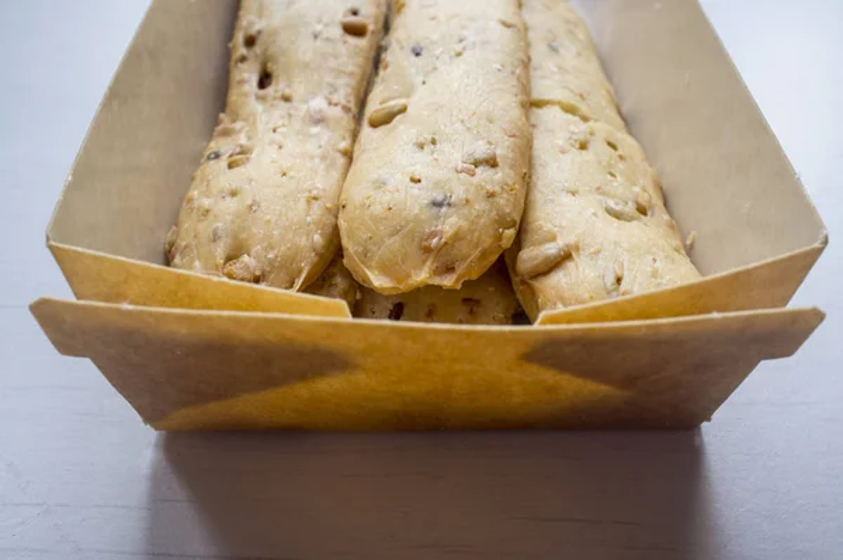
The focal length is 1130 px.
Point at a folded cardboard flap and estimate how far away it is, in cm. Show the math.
Pixel: (420, 367)
Opposite edges: (55, 345), (791, 351)
Size in pixels = sqrt((791 - 55)**2 + (351 - 345)**2) = 736 px
Actual size ~ 13.5 cm
Depth = focal length * actual size / size in pixels = 1130 * 13.5 / 736 = 20.7 cm
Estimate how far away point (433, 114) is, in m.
0.24
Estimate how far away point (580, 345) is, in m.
0.20
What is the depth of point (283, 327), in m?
0.20
